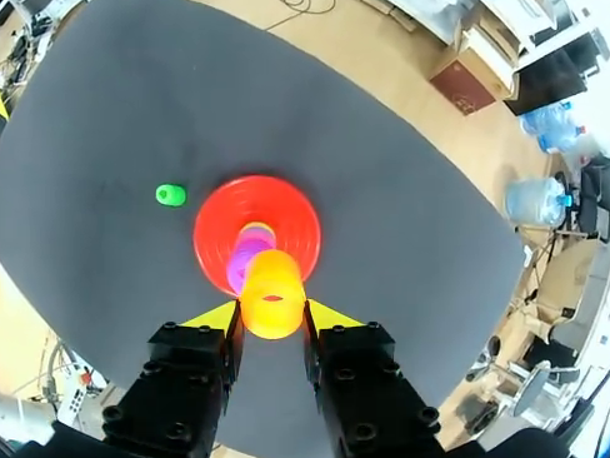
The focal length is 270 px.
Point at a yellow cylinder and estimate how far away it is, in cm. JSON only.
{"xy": [273, 294], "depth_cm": 12.4}
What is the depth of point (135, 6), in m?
0.35
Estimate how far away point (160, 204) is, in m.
0.36
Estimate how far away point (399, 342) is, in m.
0.38
